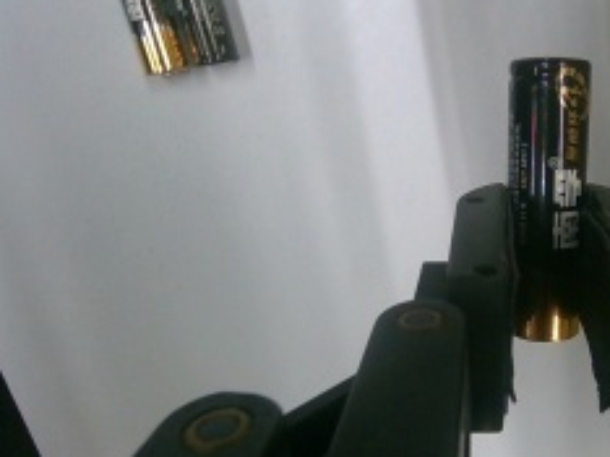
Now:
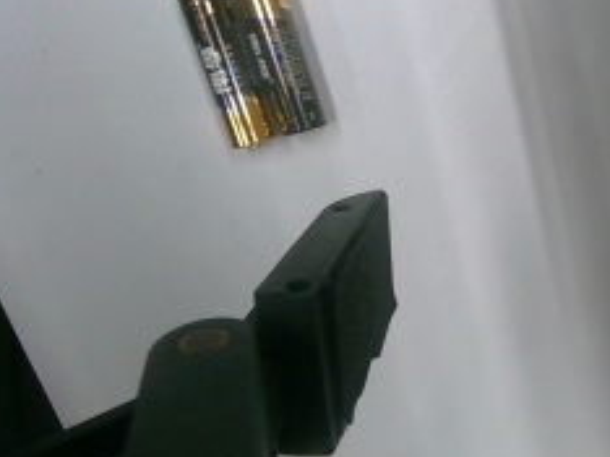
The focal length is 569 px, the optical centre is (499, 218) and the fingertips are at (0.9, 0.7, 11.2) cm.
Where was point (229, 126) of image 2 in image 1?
[143, 53]
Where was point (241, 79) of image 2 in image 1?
[156, 9]
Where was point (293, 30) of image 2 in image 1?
out of view
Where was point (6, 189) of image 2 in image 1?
out of view
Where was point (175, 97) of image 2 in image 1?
[95, 21]
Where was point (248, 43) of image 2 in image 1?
out of view
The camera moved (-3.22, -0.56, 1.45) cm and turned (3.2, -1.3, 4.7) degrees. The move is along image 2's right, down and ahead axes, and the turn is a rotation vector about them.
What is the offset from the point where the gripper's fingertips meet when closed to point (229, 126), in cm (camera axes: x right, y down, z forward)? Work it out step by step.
Same point in image 1: (143, 53)
Lens distortion: small
With the camera's turn undone = (143, 53) rotated by (-3.2, 1.3, -4.7) degrees = (154, 117)
Disparity in x = 154 - 229 = -75 px
Pixels from centre = 154 - 499 = -345 px
Depth = (focal length * move right - pixels from centre * move ahead) / disparity = (569 * (-3.22) - (-345) * 1.45) / (-75) = (-1832.18 - (-500.25)) / (-75) = -1331.93 / (-75) = 17.8 cm
Right of the camera = (x - centre x) * depth / focal length = (229 - 499) * 17.8 / 569 = -8.4 cm
Down from the camera = (y - centre y) * depth / focal length = (126 - 218) * 17.8 / 569 = -2.9 cm
From the fingertips = (right, down, depth) - fingertips = (-8.4, -2.9, 17.8) - (0.9, 0.7, 11.2) = (-9.3, -3.6, 6.6) cm
Would closing now pinch that exact spot? no
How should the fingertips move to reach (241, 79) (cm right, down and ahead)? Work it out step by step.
Same point in image 1: (156, 9)
Lens distortion: small
With the camera's turn undone = (156, 9) rotated by (-3.2, 1.3, -4.7) degrees = (165, 74)
Disparity in x = 165 - 241 = -76 px
Pixels from centre = 165 - 499 = -334 px
Depth = (focal length * move right - pixels from centre * move ahead) / disparity = (569 * (-3.22) - (-334) * 1.45) / (-76) = (-1832.18 - (-484.3)) / (-76) = -1347.88 / (-76) = 17.7 cm
Right of the camera = (x - centre x) * depth / focal length = (241 - 499) * 17.7 / 569 = -8.0 cm
Down from the camera = (y - centre y) * depth / focal length = (79 - 218) * 17.7 / 569 = -4.3 cm
From the fingertips = (right, down, depth) - fingertips = (-8.0, -4.3, 17.7) - (0.9, 0.7, 11.2) = (-8.9, -5.0, 6.5) cm
Would closing now pinch that exact spot? no
